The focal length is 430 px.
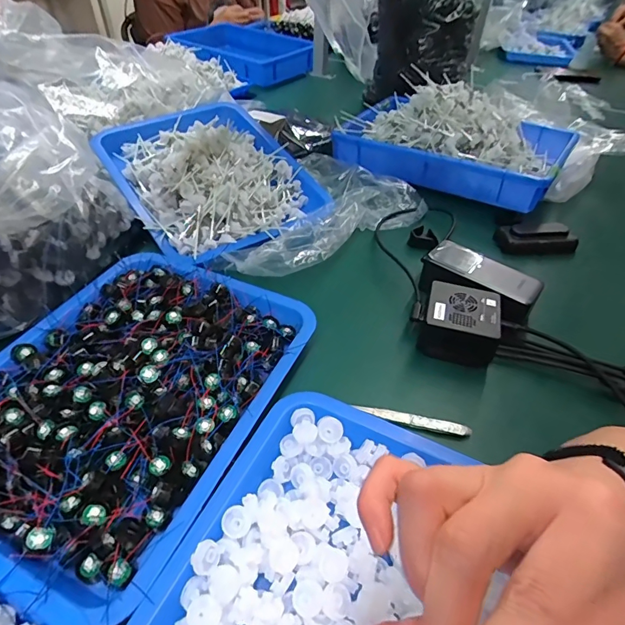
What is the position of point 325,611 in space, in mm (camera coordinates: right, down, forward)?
(9, 196, 281)

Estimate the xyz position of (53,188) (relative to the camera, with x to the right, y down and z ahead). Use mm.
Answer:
(-283, -136, 466)

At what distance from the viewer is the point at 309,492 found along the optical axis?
0.333 m

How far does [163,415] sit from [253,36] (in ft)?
3.996

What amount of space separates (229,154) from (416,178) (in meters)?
0.311

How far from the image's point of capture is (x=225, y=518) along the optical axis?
0.309 m

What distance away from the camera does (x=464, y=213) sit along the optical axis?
2.159ft

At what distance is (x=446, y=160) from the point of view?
2.161ft

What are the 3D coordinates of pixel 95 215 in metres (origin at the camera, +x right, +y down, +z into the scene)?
(-0.265, -0.118, 0.523)

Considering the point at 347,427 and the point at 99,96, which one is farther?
the point at 99,96

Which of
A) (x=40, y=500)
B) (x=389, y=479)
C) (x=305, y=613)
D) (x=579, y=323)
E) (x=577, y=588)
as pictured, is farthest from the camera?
(x=579, y=323)

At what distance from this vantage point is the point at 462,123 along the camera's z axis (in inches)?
27.26

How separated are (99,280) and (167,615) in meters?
0.346

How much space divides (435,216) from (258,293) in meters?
0.324

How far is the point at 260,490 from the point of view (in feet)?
1.139

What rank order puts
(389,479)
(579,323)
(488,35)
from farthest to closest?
1. (488,35)
2. (579,323)
3. (389,479)

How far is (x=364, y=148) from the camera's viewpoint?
716 millimetres

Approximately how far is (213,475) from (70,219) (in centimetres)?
34.2

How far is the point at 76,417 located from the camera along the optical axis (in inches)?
14.10

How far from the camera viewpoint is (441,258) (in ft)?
1.666

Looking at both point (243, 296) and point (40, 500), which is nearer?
point (40, 500)

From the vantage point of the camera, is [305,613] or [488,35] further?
[488,35]

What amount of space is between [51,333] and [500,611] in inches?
17.53
